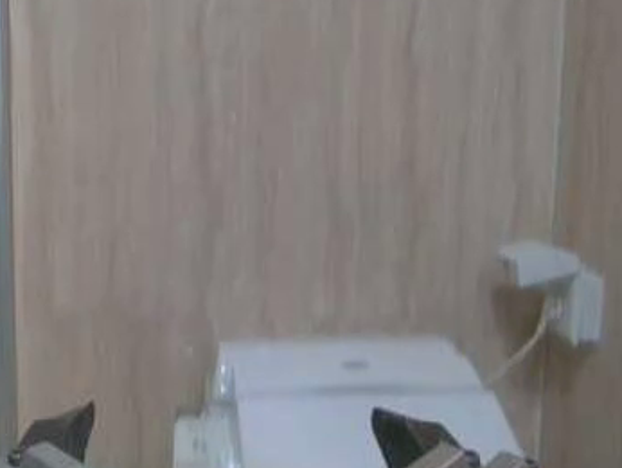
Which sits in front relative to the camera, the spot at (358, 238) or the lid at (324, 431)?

The lid at (324, 431)

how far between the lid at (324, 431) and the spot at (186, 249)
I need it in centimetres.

Roughly 42.3 centimeters

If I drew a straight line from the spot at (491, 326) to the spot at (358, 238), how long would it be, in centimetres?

Roughly 30.5 centimeters

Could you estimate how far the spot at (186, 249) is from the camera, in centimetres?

Roughly 108.0 centimeters

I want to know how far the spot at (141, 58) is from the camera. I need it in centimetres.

Roughly 102.6 centimeters

